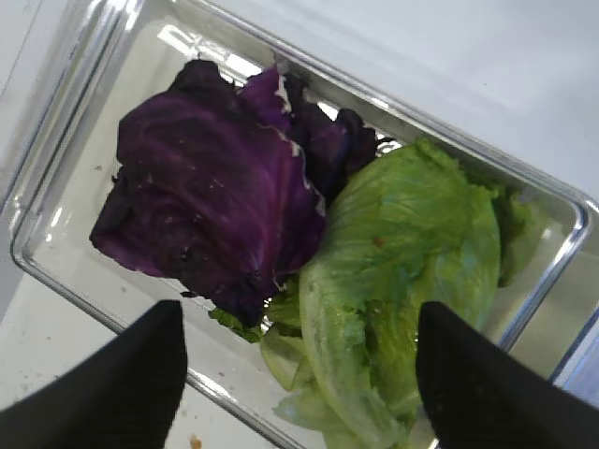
Input: Is the gap between the camera and the surface at (x=461, y=73) smaller than 10 cm?
Output: No.
Input: Estimate how far from the lens the surface at (x=307, y=91) is. (Unit: centimetres) Round it.
Output: Somewhere near 20 cm.
Input: The surface at (x=12, y=202) further away than the surface at (x=502, y=104)?
Output: Yes.
Input: What's the distance from my viewpoint to the surface at (x=256, y=91), in centimetres? Round it.
Output: It's 19 cm away.
